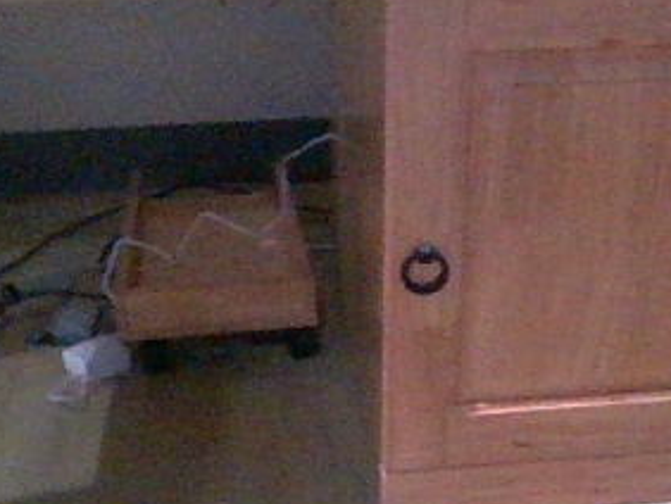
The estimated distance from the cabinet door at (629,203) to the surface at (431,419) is 26.0 cm.
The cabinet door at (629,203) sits 81.4 cm from the camera.
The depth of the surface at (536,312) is 83.9 cm.
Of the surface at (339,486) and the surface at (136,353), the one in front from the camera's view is the surface at (339,486).
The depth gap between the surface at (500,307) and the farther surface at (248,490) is 15.6 cm.
